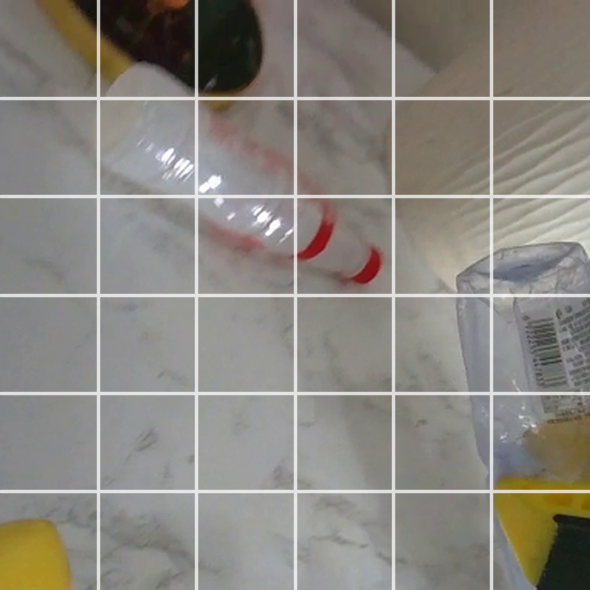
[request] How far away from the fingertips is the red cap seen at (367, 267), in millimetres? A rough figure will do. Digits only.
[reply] 348
